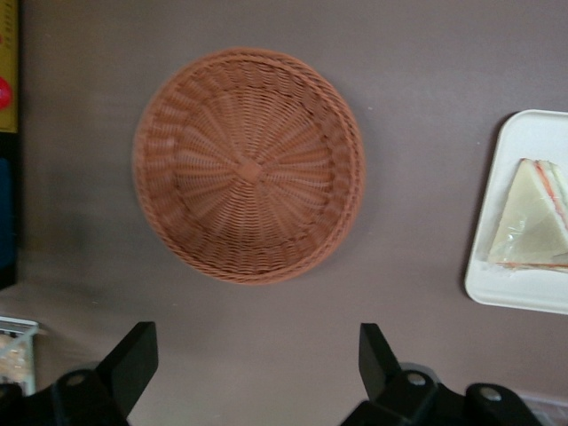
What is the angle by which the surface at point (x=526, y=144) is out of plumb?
88 degrees
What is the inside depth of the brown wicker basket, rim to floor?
5 centimeters
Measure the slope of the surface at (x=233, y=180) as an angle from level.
0 degrees
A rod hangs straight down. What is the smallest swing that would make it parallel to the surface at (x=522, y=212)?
88 degrees
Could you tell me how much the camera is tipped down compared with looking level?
77 degrees
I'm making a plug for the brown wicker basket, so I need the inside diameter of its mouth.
27 centimeters
